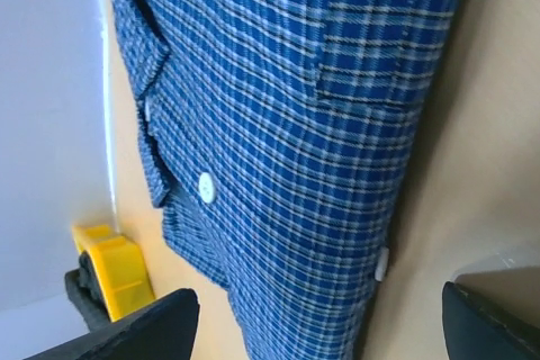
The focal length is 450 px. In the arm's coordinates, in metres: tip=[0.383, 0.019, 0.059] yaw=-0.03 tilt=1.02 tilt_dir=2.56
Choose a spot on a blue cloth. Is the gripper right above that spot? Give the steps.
Blue cloth: at (281, 78)
Spot straight below the gripper: (368, 278)
Gap right in the image ≈ -0.012 m
Gap up in the image ≈ 0.069 m
Image right, in the arm's axes = (cos(yaw), sin(yaw)) = (cos(-0.03), sin(-0.03)) = (1.000, -0.030)
Image up, in the arm's axes = (-sin(yaw), cos(yaw)) = (0.030, 1.000)
Move = gap right * image right + gap up * image up = -0.012 * (1.000, -0.030) + 0.069 * (0.030, 1.000) = (-0.010, 0.069) m
New position = tip + move = (0.383, 0.019) + (-0.010, 0.069) = (0.373, 0.088) m
Length of the move = sqrt((-0.010)^2 + 0.069^2) = 0.070 m
Lined up (within 0.02 m)? 0.070 >= 0.02, so no
